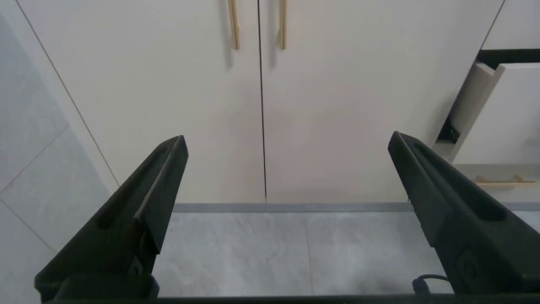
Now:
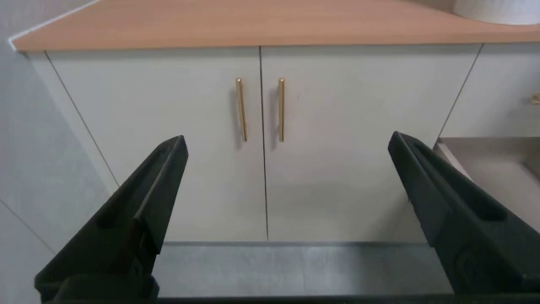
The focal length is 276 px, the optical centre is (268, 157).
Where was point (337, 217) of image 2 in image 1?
[348, 169]
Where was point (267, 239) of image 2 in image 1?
[265, 200]
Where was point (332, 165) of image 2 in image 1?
[343, 93]
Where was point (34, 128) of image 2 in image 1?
out of view
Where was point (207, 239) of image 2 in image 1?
[196, 199]
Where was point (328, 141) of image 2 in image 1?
[340, 55]
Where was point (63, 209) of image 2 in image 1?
[8, 137]
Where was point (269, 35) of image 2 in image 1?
out of view
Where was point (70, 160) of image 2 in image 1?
[19, 78]
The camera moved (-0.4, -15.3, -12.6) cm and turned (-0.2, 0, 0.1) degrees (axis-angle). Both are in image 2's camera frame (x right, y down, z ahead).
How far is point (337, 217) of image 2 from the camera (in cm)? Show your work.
Match in image 1: (348, 169)
Lens distortion: small
Without the rotation = (348, 169) rotated by (0.2, 0, -0.1) degrees = (348, 168)
Shift in y = 168 − 217 = -49 px
Pixels from centre = 168 − 157 = 11 px
Depth = (focal length × move down − pixels from centre × move ahead) / shift = (276 × (-15.3) − 11 × (-12.6)) / (-49) = (-4222.8 − (-138.6)) / (-49) = -4084.2 / (-49) = 83.4 cm
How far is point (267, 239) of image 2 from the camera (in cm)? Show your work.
Match in image 1: (265, 200)
Lens distortion: small
Without the rotation = (265, 200) rotated by (0.2, 0, -0.1) degrees = (265, 199)
Shift in y = 199 − 239 = -40 px
Pixels from centre = 199 − 157 = 42 px
Depth = (focal length × move down − pixels from centre × move ahead) / shift = (276 × (-15.3) − 42 × (-12.6)) / (-40) = (-4222.8 − (-529.2)) / (-40) = -3693.6 / (-40) = 92.3 cm
